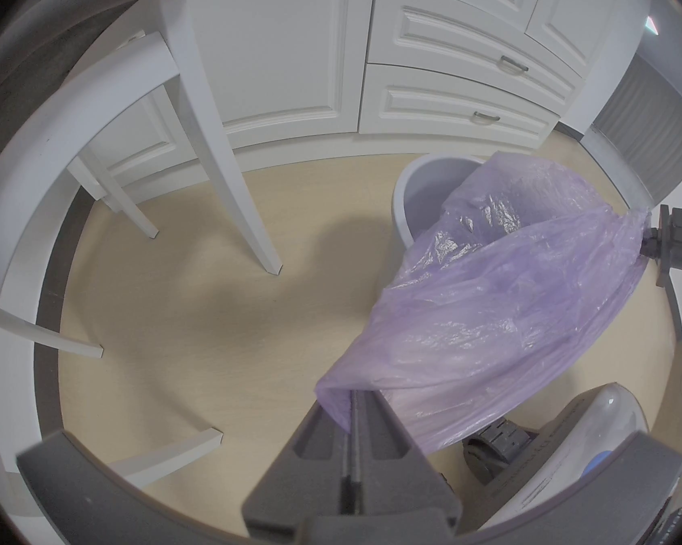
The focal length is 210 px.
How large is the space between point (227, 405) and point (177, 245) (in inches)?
14.59

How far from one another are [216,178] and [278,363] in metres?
0.29

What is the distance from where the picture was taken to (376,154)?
0.57m

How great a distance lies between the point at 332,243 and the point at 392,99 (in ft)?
1.25

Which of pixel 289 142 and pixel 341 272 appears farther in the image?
pixel 289 142

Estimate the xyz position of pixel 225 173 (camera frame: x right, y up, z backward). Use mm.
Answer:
(-117, 99, -183)

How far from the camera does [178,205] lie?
0.47 metres

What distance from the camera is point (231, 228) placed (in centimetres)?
44.4

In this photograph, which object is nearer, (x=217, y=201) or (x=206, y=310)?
(x=206, y=310)

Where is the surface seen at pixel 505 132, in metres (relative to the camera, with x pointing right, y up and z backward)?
(0.554, 0.480, -0.503)

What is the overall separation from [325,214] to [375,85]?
32.3 cm

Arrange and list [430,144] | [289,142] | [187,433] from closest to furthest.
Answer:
[187,433]
[289,142]
[430,144]

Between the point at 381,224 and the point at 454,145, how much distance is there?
1.387 feet

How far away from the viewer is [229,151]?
173mm

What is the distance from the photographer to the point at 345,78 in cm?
34.4

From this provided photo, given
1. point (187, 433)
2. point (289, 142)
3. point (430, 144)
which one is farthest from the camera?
point (430, 144)

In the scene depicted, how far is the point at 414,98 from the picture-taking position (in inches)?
15.86

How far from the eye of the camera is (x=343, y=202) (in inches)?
19.00

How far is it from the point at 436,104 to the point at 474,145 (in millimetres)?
249

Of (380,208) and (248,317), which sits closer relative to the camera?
(248,317)

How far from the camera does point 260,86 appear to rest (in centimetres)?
32.3

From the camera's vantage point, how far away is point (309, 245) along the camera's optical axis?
431mm

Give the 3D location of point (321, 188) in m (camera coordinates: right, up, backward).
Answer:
(-0.051, 0.210, -0.501)
